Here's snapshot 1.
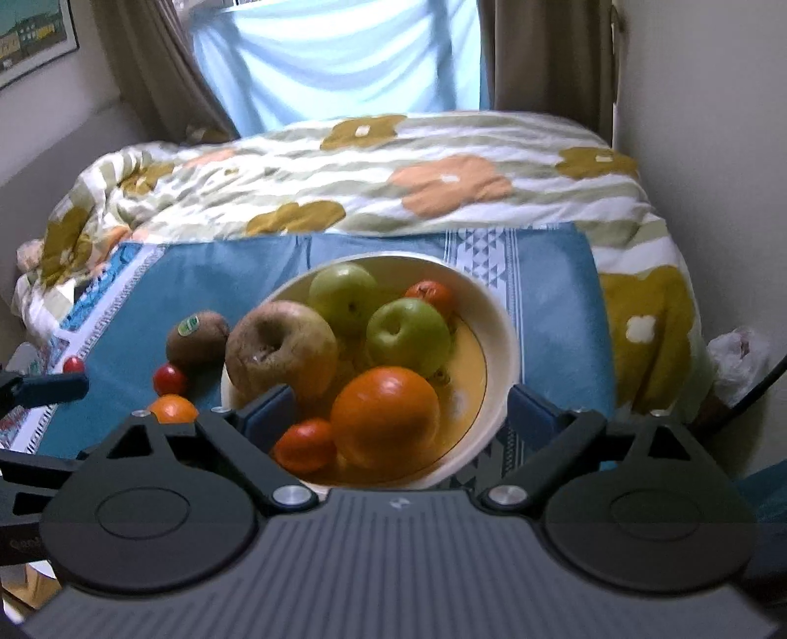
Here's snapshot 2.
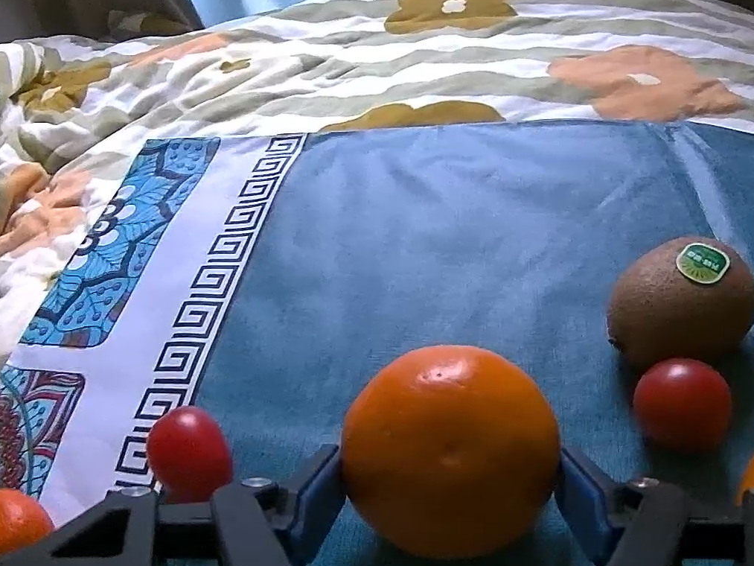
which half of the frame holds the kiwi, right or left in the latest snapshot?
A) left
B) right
B) right

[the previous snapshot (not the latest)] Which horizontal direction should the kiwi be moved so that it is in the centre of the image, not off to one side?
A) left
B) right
B) right

